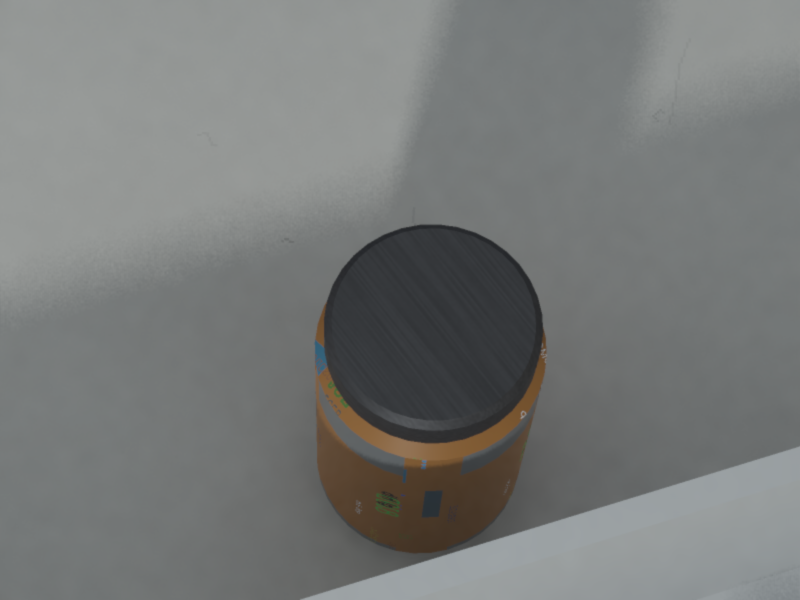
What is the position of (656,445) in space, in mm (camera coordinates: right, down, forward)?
(78, 44, 715)

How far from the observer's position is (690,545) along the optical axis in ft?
2.032

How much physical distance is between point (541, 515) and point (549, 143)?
0.123 meters

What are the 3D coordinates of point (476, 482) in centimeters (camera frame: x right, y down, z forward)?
(2.1, 4.9, 63.6)

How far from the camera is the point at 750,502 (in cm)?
59.3

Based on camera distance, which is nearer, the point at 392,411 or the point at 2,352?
the point at 392,411

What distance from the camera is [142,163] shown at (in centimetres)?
74.3

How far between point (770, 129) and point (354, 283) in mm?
207

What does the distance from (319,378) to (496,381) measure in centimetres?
5.0

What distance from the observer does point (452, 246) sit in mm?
605

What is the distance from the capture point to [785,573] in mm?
699

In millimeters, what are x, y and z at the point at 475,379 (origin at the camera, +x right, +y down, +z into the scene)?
(19, 20, 593)

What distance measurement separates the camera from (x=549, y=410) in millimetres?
718

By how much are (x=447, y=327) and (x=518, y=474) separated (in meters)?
0.124

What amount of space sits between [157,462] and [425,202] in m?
0.119

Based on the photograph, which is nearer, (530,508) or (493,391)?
(493,391)

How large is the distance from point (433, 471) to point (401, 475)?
1.1 centimetres

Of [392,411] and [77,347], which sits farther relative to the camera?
[77,347]

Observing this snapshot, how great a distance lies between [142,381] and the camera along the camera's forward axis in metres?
0.718

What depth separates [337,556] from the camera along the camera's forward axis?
27.55 inches

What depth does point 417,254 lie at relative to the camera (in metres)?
0.604
